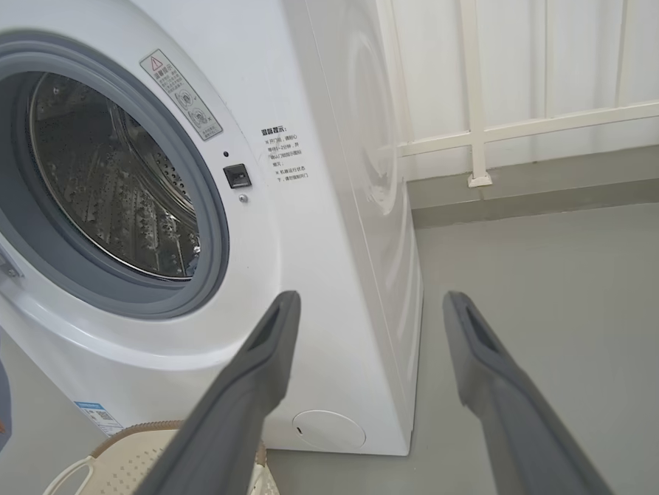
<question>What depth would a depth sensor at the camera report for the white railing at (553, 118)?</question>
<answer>From the viewpoint of this photo, the white railing at (553, 118) is 91.7 cm away.</answer>
